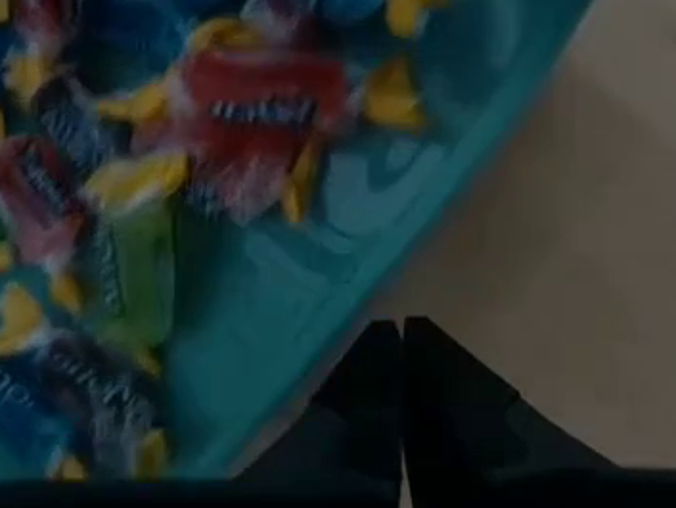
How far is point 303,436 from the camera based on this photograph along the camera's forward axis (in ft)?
0.21

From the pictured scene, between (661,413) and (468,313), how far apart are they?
0.117 feet

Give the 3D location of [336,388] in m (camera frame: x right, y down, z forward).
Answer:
(0.000, 0.016, 0.077)

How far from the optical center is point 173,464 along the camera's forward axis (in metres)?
0.14

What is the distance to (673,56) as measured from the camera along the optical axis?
4.16 inches

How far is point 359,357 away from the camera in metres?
0.09

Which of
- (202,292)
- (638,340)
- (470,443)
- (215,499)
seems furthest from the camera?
(202,292)

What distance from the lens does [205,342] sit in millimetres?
143

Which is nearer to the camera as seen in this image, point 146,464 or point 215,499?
point 215,499

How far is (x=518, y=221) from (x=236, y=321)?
6.5 centimetres

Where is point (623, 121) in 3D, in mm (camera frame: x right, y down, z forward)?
(50, -23, 108)

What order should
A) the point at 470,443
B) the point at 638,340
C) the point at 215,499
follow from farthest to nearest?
the point at 638,340, the point at 470,443, the point at 215,499

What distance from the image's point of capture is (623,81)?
0.11 m

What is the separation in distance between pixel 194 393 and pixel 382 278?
5.4 cm

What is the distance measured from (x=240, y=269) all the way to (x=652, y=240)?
8.2 cm

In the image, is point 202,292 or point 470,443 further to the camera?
point 202,292

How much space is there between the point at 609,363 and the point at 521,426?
0.05m

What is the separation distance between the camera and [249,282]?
13.8 centimetres

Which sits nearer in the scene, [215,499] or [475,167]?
[215,499]

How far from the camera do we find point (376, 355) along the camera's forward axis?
3.43 inches

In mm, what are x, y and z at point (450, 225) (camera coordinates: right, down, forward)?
(21, -6, 119)

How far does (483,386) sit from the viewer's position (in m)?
0.08
